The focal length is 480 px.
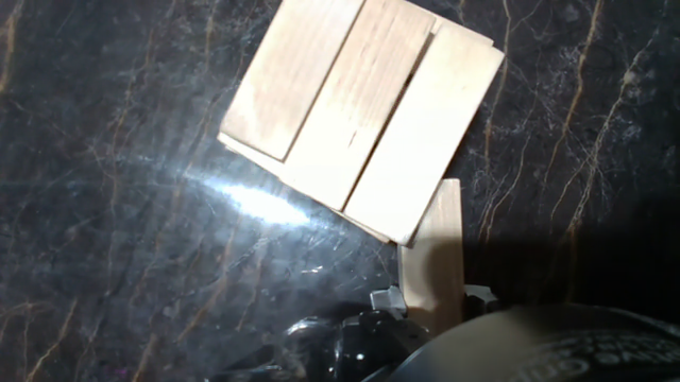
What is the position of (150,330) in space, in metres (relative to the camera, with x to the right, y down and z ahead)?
(-0.094, 0.065, 0.230)

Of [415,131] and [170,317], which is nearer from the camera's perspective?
[415,131]

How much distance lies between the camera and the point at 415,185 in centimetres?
16.8

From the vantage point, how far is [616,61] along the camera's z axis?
241mm

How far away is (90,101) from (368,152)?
0.15 metres

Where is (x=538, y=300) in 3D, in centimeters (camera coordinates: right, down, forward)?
(9.2, 5.2, 23.4)

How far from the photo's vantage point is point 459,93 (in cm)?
16.9

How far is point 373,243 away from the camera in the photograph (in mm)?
235

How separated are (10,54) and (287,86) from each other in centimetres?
16.4

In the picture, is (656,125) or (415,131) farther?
(656,125)

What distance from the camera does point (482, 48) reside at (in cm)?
16.9

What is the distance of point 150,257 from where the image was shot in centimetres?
23.3

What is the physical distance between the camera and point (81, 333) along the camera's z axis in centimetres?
23.0

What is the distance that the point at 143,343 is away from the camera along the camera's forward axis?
9.06 inches

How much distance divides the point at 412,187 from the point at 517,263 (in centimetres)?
9.7

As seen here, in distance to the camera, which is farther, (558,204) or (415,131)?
(558,204)

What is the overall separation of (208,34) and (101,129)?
0.231 feet

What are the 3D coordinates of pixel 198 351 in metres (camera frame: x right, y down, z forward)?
(-0.071, 0.075, 0.230)

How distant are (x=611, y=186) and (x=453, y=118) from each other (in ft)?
0.39

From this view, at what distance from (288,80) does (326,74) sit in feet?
0.04

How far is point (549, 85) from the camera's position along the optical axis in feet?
0.79
